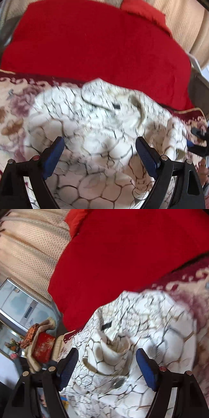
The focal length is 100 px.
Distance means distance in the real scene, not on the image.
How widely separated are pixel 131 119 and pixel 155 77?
1.222ft

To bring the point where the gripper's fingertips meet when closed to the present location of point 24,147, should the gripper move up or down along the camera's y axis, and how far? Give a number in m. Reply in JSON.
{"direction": "down", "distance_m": 0.046}

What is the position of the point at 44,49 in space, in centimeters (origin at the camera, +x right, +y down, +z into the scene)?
(-27.4, -26.2, 34.4)

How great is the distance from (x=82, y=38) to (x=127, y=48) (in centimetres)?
23.7

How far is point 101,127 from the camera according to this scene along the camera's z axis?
0.691ft

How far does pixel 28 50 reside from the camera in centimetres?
31.8

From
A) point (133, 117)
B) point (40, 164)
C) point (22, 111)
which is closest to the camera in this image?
point (40, 164)

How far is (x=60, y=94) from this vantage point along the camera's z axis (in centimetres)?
21.1

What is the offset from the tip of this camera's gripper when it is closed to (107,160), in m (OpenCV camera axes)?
(0.014, 0.065, 0.040)

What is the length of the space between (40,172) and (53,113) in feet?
0.52

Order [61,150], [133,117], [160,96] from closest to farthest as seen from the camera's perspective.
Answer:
[61,150], [133,117], [160,96]

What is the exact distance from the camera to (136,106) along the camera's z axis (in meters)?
0.33

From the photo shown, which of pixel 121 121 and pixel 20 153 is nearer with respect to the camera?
pixel 20 153

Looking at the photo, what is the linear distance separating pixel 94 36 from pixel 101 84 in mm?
281

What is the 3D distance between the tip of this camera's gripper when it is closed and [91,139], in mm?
65

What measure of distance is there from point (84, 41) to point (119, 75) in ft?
0.77

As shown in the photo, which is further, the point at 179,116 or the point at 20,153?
the point at 179,116

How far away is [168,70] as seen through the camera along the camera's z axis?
0.53 m

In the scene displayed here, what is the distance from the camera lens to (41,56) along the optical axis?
1.130 feet

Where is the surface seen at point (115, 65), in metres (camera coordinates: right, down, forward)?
(0.057, -0.186, 0.450)

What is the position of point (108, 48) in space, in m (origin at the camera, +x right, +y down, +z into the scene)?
(0.023, -0.276, 0.427)

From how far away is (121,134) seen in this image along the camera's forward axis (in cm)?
22.0

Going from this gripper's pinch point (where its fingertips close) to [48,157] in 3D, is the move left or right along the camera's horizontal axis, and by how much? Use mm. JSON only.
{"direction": "left", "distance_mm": 41}

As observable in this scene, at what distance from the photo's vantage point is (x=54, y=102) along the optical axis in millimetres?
200

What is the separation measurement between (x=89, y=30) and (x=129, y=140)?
0.50m

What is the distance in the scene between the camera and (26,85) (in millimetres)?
276

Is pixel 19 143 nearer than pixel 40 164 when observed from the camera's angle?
No
